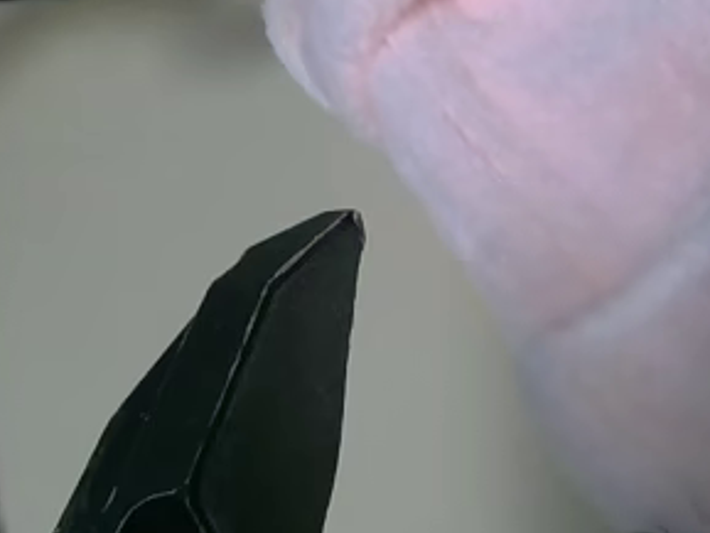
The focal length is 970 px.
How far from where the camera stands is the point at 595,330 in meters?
0.19

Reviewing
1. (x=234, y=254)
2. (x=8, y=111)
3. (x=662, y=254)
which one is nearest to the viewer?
(x=662, y=254)

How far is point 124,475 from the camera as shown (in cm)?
8.2

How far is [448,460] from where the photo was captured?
0.21 meters

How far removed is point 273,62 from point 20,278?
0.10 meters

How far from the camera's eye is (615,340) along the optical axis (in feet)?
0.61

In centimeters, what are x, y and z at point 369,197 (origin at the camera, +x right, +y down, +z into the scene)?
(0.4, -1.8, 25.5)

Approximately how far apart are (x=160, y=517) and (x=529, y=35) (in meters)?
0.19

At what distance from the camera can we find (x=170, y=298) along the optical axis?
278 mm

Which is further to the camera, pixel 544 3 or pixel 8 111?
pixel 8 111

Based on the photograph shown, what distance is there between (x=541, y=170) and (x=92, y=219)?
160 millimetres

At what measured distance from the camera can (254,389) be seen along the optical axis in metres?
0.09

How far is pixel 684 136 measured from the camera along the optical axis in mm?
199

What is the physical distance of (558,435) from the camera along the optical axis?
0.19 m

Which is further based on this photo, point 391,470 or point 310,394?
point 391,470

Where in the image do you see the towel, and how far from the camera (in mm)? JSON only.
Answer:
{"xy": [708, 126], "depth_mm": 197}

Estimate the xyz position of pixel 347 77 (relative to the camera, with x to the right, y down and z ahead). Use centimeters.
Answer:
(-0.2, -5.2, 26.4)
